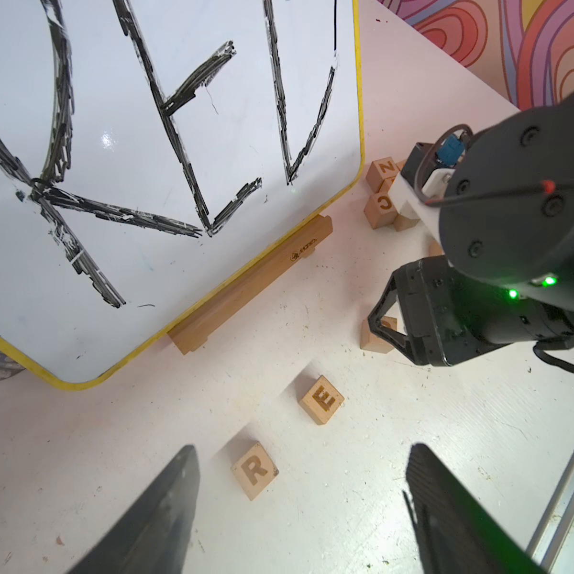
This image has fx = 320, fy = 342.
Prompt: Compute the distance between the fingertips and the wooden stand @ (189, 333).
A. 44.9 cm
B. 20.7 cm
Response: B. 20.7 cm

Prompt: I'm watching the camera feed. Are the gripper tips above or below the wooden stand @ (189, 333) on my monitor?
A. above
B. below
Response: B. below

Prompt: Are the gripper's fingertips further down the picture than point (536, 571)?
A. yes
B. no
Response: B. no

